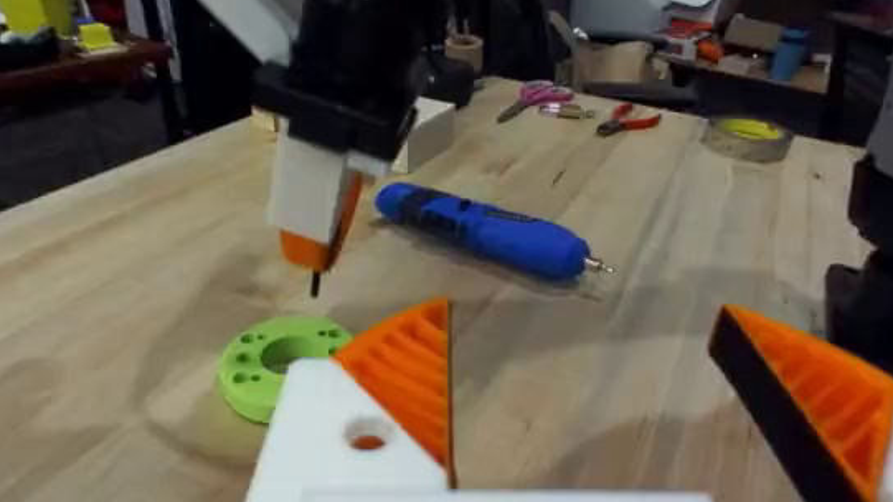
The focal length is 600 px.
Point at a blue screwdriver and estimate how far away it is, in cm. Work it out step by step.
Position in the image: (504, 236)
Endpoints: (378, 194), (612, 272)
Span in pixels = sqrt((612 - 378)^2 + (272 - 194)^2) = 247 px
Real span: about 22.6 cm
Depth = focal length * real span / span in pixels = 600 * 22.6 / 247 = 54.9 cm
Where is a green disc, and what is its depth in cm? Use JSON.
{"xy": [288, 337], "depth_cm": 40.5}
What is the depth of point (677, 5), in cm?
235.1
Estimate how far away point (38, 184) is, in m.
2.515
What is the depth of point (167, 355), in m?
0.412
